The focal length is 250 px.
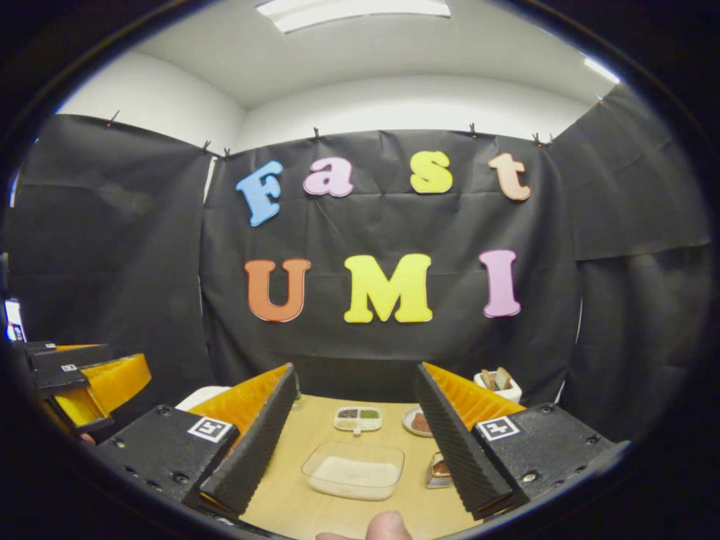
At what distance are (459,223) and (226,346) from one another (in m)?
1.26

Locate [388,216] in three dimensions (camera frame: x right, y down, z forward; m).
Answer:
(0.123, -0.265, 1.018)

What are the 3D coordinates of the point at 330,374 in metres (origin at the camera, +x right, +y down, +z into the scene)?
(-0.124, 0.505, 0.930)

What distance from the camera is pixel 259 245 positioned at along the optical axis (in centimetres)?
104.1

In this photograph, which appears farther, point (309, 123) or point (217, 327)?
point (309, 123)

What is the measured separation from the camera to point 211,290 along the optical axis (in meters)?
1.00

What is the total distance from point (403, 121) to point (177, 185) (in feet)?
4.46

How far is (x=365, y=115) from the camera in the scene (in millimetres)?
1308

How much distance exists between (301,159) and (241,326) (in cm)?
97.9

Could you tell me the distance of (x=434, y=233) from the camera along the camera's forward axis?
0.98 meters

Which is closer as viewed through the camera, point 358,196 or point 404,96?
point 358,196

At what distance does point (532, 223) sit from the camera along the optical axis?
885 millimetres

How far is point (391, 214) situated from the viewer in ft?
3.34

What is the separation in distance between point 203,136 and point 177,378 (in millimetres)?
1695

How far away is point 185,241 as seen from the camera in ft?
2.79

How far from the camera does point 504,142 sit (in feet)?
3.25

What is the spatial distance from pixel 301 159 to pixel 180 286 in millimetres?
911

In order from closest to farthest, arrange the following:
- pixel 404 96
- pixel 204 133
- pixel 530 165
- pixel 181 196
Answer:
pixel 181 196 → pixel 530 165 → pixel 204 133 → pixel 404 96

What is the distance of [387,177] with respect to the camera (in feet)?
3.42

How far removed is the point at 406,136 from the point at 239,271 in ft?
3.77

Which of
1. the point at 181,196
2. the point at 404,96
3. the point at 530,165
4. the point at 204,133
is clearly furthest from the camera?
the point at 404,96

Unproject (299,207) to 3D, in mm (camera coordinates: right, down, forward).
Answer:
(-278, -331, 1058)
